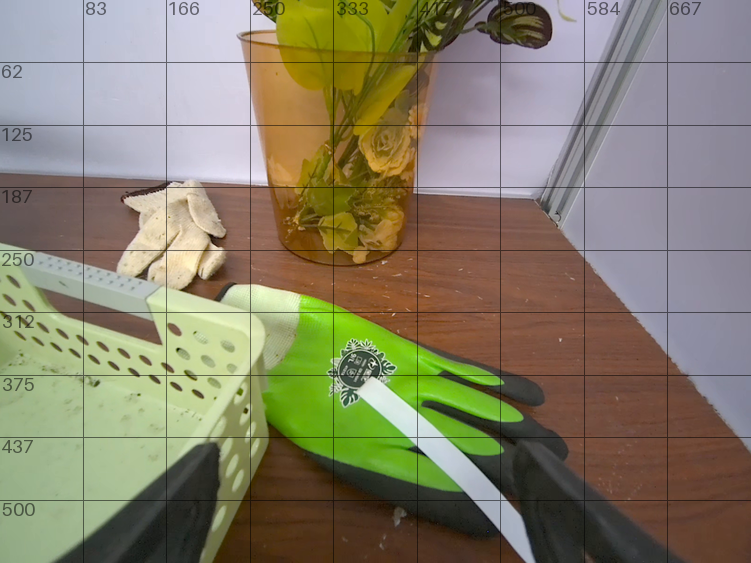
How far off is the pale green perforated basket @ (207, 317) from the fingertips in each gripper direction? 6.8 centimetres to the left, 0.9 centimetres up and 6.1 centimetres forward
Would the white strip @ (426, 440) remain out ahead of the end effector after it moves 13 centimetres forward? no
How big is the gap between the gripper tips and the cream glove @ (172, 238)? 30.1 centimetres
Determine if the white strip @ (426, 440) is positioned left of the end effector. no
